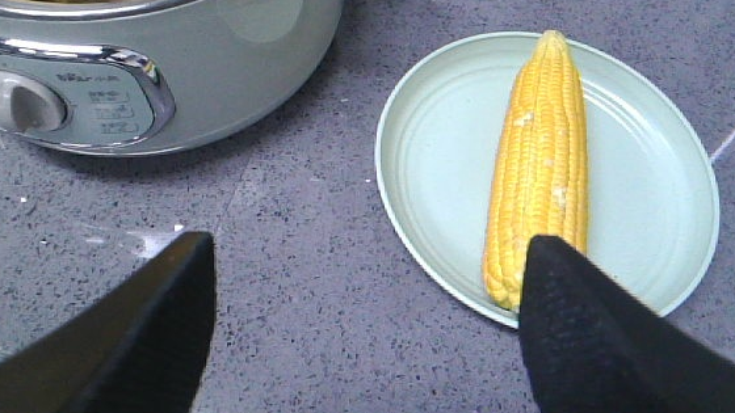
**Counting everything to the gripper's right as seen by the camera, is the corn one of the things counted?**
yes

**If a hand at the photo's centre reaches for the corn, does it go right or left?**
right

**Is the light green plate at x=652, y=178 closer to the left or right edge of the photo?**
right

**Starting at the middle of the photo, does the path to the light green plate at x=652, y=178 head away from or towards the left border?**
away from

